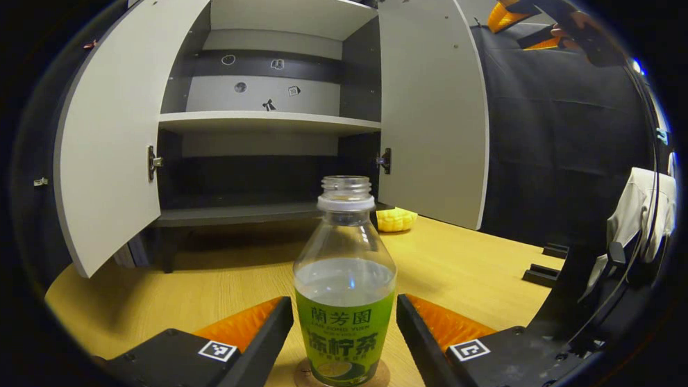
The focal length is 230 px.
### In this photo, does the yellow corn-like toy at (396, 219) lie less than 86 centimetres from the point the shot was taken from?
yes

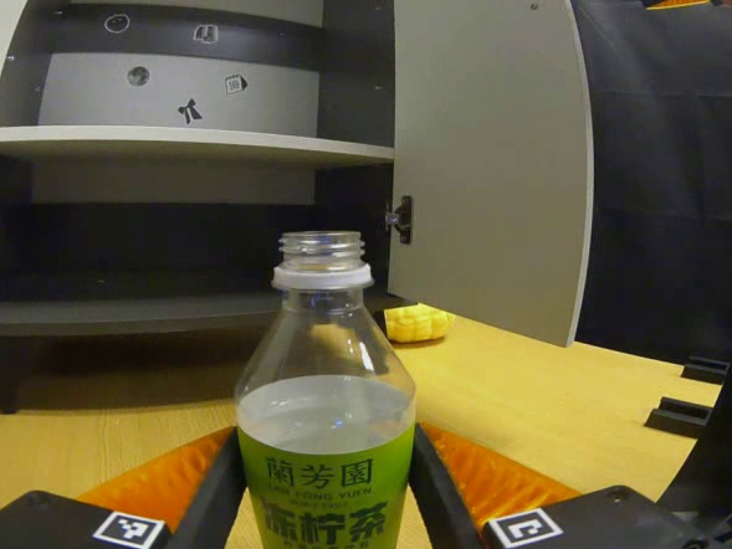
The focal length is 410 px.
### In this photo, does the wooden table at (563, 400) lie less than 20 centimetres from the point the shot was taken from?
no

